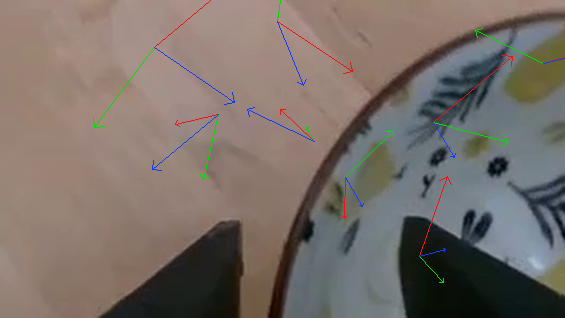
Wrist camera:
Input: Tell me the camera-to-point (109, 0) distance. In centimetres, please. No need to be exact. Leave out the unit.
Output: 15
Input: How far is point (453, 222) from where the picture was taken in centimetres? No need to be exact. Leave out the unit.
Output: 13
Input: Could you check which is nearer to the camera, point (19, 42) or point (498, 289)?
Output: point (498, 289)
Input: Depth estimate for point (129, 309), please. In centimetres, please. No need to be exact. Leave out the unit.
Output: 7
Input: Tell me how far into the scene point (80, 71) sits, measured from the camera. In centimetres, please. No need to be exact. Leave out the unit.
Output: 14
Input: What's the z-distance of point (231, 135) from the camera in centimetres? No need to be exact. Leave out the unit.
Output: 15
